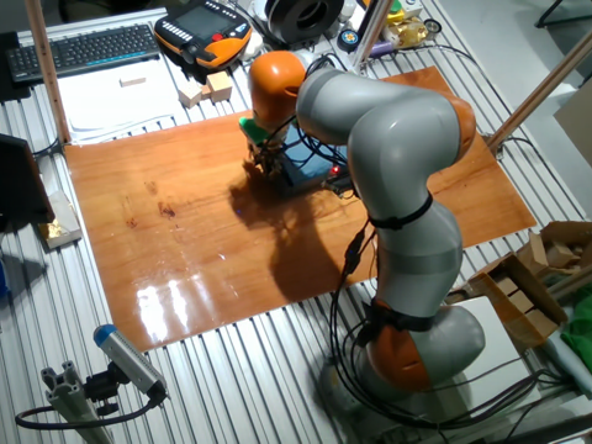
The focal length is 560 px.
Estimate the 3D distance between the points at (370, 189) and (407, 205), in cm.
6.1
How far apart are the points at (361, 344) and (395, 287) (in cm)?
13.6
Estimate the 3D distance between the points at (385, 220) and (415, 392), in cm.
31.4
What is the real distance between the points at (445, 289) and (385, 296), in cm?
9.8
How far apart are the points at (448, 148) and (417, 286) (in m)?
0.23
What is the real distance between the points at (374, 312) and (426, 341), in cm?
9.6
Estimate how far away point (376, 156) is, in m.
0.83
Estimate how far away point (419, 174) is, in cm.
85.0
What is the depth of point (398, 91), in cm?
94.7
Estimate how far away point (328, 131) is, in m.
1.01
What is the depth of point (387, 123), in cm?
83.8
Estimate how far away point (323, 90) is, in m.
1.00
